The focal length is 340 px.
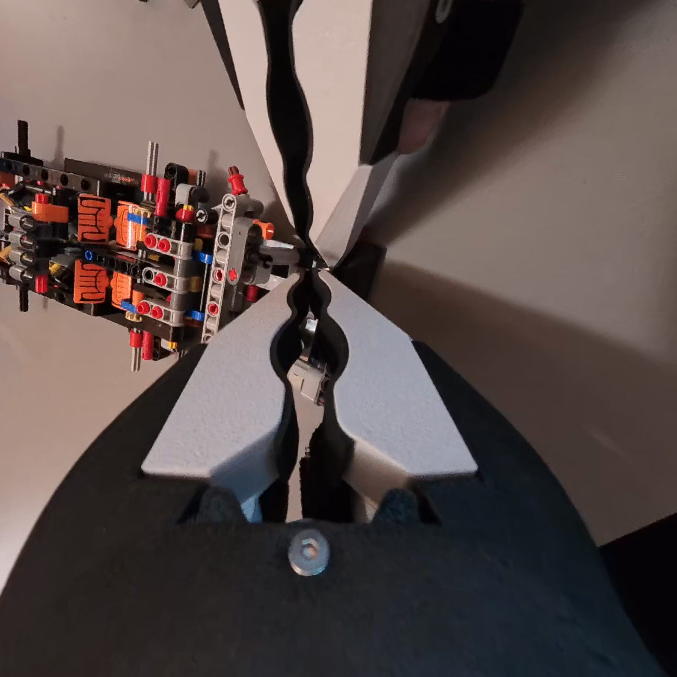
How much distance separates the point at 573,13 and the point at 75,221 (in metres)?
0.235

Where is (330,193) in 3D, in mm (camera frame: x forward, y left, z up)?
(112, 4, 49)

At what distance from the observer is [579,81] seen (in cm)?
12.8

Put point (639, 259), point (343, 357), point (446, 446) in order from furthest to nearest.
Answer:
point (639, 259), point (343, 357), point (446, 446)

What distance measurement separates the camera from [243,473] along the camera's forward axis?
0.067m

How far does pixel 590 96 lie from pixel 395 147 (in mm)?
86

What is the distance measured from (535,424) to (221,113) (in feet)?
0.688

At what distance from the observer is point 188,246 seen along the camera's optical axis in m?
0.146

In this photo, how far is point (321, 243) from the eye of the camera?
137 mm

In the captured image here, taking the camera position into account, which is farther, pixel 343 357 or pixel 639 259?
pixel 639 259

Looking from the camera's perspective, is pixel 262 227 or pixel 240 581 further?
pixel 262 227

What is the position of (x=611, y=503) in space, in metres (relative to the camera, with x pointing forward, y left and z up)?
(0.154, -0.108, -0.065)

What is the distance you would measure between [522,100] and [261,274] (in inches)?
4.97

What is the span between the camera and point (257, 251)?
15.1 cm

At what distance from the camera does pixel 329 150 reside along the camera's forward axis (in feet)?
0.330

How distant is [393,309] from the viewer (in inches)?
6.40

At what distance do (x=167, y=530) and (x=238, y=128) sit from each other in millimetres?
179

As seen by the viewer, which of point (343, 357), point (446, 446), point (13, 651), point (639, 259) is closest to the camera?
point (13, 651)

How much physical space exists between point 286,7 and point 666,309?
164mm

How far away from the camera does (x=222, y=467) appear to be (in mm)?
65

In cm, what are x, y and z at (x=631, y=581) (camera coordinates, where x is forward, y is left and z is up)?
(15.9, -11.7, -9.7)

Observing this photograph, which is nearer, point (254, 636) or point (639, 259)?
point (254, 636)

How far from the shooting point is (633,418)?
146mm
